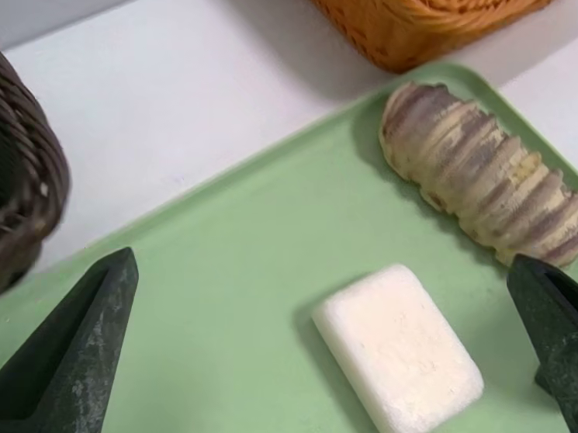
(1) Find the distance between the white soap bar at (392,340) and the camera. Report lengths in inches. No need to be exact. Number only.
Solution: 10
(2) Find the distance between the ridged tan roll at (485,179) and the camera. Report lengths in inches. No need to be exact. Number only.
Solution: 12
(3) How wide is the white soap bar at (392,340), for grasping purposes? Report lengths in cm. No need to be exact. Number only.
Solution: 6
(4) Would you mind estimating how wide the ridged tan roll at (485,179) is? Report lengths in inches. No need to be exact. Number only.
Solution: 2
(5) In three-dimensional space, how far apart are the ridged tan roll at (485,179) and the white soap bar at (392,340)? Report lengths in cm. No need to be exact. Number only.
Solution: 11
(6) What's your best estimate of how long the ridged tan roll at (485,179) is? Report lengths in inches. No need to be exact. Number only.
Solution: 6
